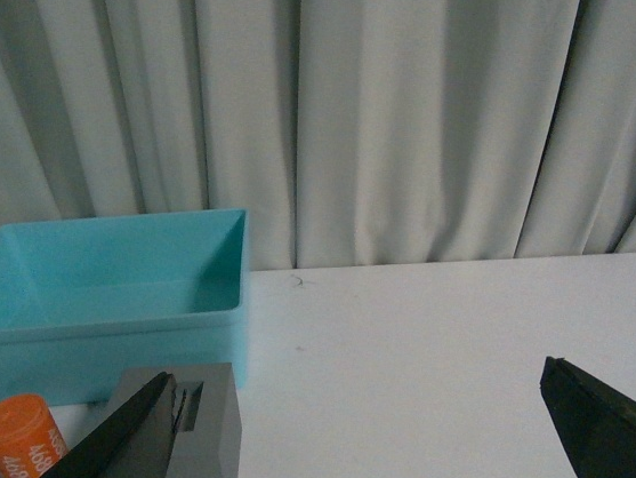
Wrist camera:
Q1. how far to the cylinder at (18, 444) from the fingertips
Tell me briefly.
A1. The cylinder at (18, 444) is 314 millimeters away.

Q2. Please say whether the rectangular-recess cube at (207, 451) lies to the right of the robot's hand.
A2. no

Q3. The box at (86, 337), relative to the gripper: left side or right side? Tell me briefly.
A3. Left, no doubt.

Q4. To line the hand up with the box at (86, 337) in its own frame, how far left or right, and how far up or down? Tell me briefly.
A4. Move the gripper 198 millimeters left and 175 millimeters down.

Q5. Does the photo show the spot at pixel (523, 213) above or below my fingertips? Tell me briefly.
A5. In the photo, the spot at pixel (523, 213) is above the fingertips.

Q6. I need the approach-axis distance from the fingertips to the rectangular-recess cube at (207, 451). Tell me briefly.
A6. Roughly 123 millimeters.

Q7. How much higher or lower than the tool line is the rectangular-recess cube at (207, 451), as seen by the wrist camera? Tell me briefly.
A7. Go 180 millimeters down.

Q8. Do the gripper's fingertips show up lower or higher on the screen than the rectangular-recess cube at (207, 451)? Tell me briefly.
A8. The gripper's fingertips are higher in the photo.

